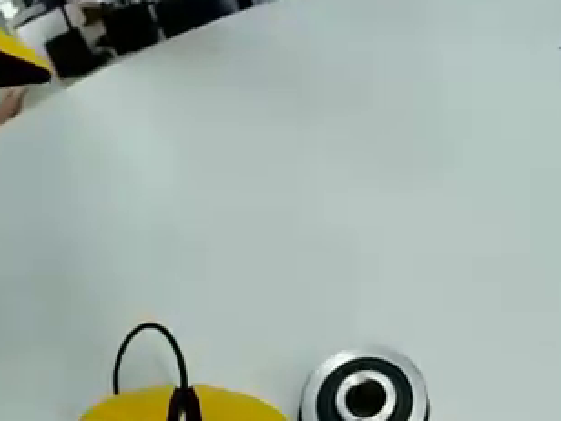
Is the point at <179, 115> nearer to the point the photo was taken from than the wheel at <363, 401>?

no

